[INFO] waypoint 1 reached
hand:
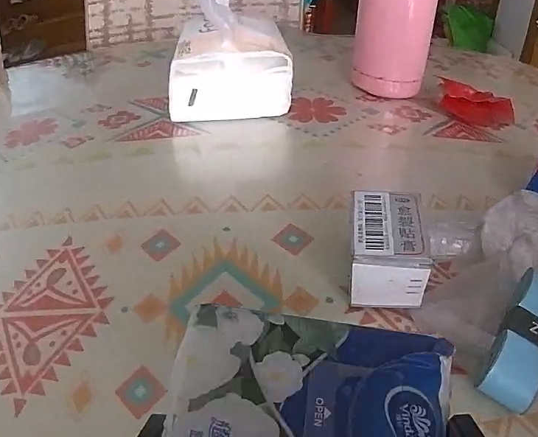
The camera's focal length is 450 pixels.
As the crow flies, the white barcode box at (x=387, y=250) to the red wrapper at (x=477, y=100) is 26.4cm.
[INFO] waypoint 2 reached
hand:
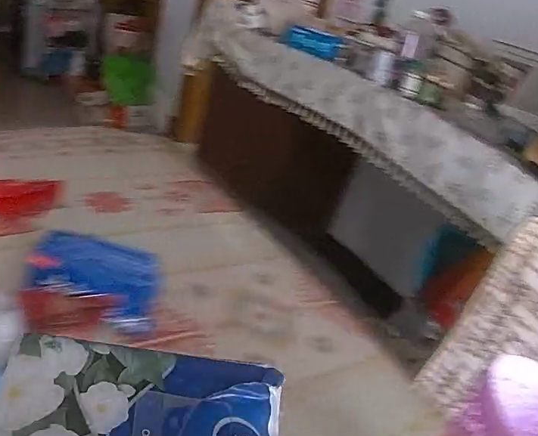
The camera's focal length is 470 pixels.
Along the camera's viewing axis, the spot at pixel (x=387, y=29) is 175.7cm out.
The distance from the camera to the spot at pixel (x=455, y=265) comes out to 139.2cm.
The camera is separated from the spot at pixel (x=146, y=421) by 9.7cm.
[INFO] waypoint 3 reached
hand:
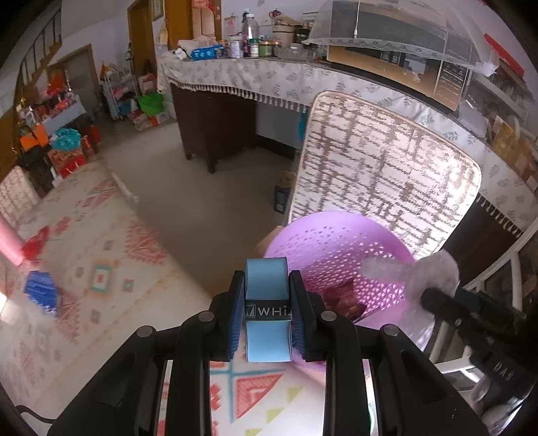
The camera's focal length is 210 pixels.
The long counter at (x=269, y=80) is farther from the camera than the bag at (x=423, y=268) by 59.0cm.
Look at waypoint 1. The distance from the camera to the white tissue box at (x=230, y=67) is 32.8cm.
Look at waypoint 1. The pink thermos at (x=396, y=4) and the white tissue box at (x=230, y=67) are 15.1cm apart.
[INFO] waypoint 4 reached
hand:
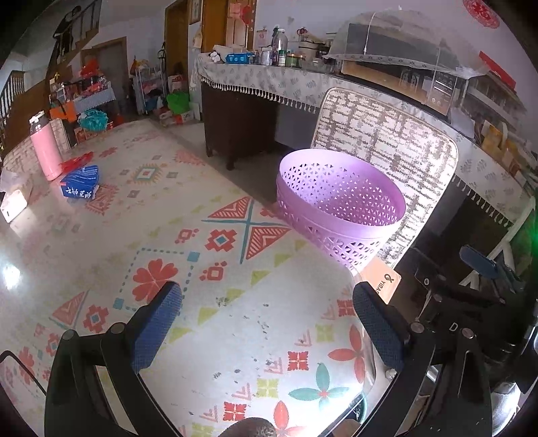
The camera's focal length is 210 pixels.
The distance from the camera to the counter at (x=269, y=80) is 93.2cm.
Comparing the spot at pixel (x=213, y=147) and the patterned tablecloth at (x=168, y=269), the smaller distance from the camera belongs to the patterned tablecloth at (x=168, y=269).
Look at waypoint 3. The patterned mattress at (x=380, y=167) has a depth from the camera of 36.9cm.
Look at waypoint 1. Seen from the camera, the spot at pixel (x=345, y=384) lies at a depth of 10.3cm.
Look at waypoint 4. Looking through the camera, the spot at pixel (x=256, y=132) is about 164.9cm away.
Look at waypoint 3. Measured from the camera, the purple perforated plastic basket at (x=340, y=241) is 31.6cm away.
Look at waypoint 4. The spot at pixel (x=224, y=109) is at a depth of 135.0cm.
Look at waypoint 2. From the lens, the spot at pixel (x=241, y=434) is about 10.2cm away.
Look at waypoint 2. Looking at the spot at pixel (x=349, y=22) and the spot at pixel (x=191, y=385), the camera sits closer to the spot at pixel (x=191, y=385).
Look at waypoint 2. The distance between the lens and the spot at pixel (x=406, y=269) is 182.4cm.
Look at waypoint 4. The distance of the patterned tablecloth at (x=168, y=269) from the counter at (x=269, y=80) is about 111.3cm.
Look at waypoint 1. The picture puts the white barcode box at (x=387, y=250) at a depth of 18.8cm.
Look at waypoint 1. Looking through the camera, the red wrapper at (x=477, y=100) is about 37.6cm away.
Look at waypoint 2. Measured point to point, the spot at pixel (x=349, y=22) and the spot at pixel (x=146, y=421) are 203.2cm apart.
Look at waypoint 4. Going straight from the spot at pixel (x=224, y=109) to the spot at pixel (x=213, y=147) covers 43.9cm.
